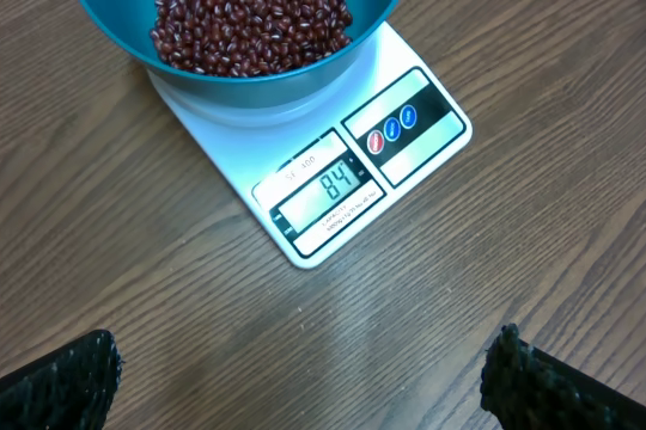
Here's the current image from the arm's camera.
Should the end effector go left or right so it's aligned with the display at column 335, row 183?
Right.

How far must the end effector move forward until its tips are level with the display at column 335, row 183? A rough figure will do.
16 cm.

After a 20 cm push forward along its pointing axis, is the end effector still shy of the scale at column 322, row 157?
Nope.

